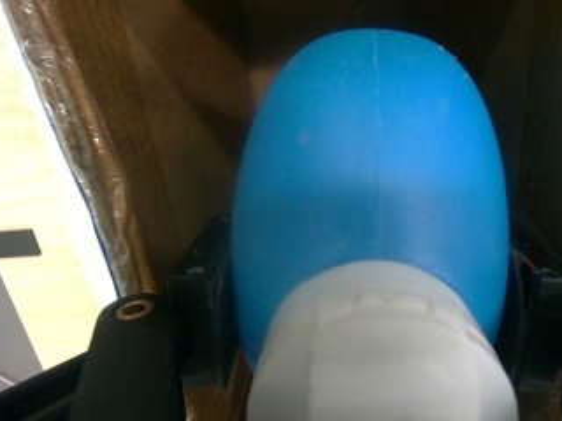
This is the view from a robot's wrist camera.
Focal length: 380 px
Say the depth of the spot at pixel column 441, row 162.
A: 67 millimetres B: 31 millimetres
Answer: A
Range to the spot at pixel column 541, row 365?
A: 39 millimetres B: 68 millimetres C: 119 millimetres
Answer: B
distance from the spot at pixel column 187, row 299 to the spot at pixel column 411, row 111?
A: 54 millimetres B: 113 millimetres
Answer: A
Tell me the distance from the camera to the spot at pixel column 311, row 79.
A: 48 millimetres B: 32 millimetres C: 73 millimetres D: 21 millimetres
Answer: C
